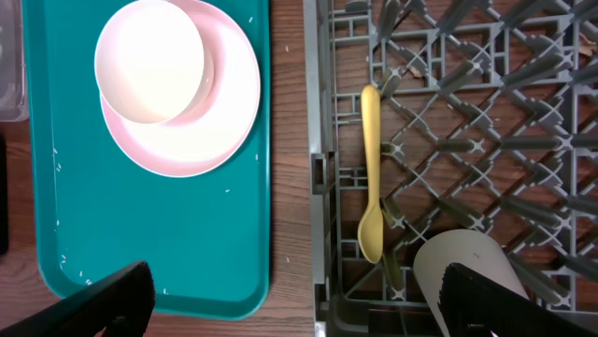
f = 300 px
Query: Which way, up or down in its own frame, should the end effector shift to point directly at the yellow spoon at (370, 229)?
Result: down
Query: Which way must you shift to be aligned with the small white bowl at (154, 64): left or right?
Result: left
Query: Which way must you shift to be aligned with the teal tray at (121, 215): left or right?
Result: left
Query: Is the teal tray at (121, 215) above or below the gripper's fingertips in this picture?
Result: above
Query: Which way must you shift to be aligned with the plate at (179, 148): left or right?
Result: left
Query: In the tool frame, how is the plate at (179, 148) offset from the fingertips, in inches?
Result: 5.2 to the left, 2.0 down, 9.7 forward
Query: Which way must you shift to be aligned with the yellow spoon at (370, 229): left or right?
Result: right
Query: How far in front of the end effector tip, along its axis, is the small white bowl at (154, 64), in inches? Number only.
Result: 11.1
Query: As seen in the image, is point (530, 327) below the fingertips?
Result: yes
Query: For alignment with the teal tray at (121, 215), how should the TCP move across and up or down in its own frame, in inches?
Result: 8.4 to the left, 5.3 down
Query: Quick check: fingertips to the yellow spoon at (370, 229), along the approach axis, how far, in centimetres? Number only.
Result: 14.5
